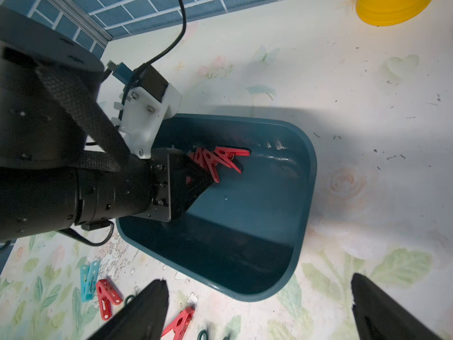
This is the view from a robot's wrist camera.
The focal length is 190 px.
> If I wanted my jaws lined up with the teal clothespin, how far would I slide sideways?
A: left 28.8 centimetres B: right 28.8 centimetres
A: left 28.8 centimetres
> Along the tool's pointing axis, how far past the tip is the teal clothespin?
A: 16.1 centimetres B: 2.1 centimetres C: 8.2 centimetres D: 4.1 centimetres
A: 16.1 centimetres
